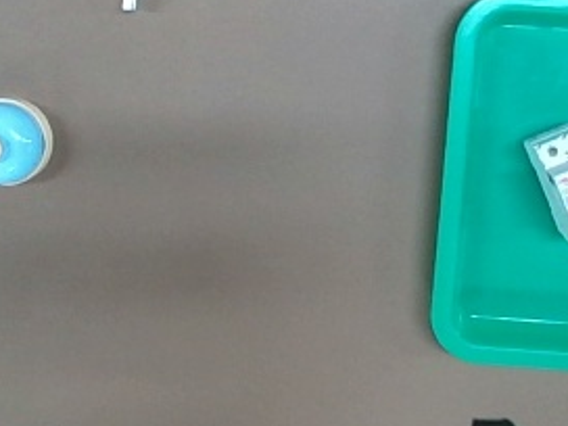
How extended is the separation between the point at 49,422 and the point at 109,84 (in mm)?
273

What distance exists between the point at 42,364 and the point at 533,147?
0.402 meters

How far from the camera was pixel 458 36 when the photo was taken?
53.5 centimetres

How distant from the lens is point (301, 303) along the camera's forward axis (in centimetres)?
61.5

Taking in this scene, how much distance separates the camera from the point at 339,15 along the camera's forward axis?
1.840 ft

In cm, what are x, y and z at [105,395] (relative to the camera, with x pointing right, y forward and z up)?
(-13.9, 64.2, -14.1)

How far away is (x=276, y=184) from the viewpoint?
23.37 inches

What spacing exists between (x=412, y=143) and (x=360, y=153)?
0.038 meters

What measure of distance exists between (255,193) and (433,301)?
149mm

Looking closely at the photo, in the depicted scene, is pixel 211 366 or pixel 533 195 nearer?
pixel 533 195

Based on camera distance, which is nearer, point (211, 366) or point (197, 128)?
point (197, 128)

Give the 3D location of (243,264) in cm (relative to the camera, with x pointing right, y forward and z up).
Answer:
(-3.0, 60.9, -3.7)

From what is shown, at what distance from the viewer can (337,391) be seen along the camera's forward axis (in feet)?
2.067

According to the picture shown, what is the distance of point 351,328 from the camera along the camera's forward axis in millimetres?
617

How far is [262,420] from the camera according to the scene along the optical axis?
64.0 centimetres

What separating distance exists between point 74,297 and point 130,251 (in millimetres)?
58

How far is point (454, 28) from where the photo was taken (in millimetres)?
559

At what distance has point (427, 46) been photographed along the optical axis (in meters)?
0.563

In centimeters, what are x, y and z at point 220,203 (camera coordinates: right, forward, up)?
(-4.7, 59.9, 0.8)

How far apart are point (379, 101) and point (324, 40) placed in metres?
0.058
